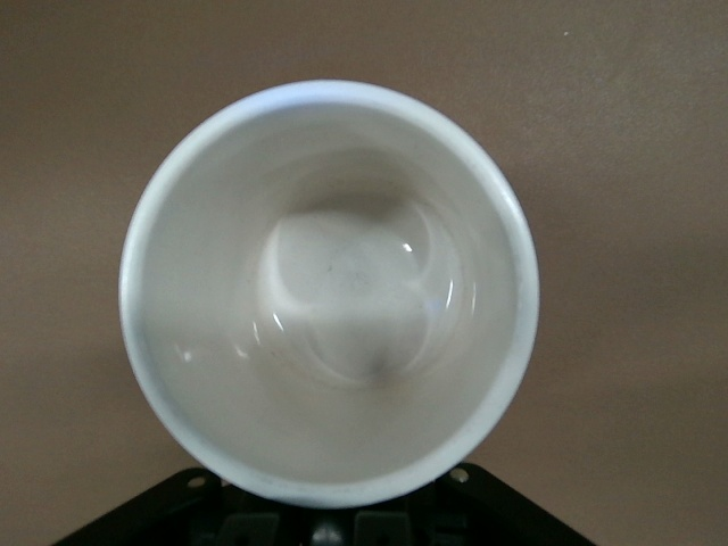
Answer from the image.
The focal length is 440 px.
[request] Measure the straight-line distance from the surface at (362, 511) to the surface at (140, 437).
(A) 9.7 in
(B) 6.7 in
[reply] B
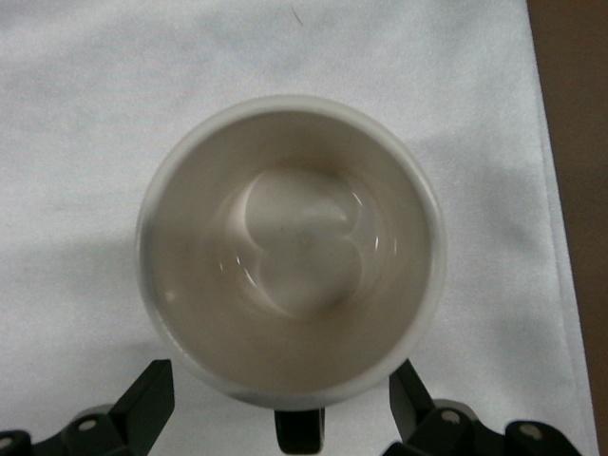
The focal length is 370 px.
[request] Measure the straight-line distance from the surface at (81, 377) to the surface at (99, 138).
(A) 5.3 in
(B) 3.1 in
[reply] A
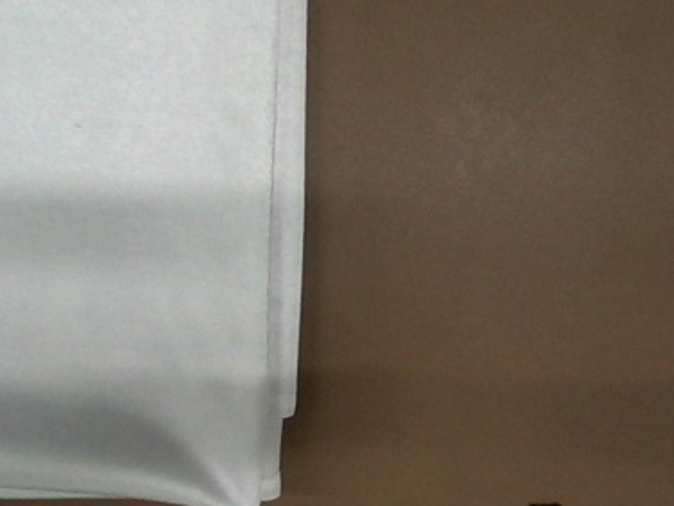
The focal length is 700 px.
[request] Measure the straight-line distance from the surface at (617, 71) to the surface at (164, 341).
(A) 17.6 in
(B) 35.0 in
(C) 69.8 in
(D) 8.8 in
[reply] D
